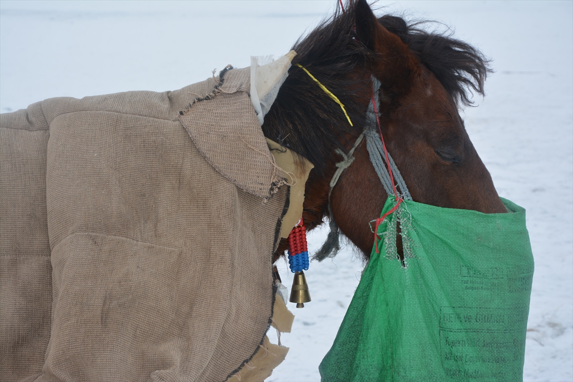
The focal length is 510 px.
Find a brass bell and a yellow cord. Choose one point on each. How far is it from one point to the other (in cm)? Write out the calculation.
Brass bell: pixel (300, 290), depth ≈ 92.7 cm
Yellow cord: pixel (326, 92), depth ≈ 85.1 cm
Gap across the image ≈ 35.0 cm
Depth gap = 92.7 - 85.1 = 7.6 cm
Total distance = √(gap across the image² + depth gap²) = √(35.0² + 7.6²) = 35.8 cm
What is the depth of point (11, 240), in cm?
71.3
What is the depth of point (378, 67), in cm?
85.2
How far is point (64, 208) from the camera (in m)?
0.705
